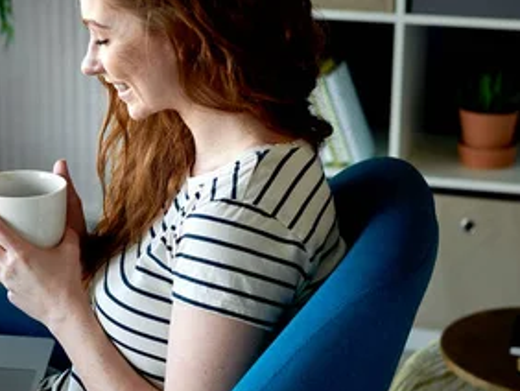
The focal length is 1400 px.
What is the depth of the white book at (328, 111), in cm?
310.2
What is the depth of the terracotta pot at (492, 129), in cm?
313.9
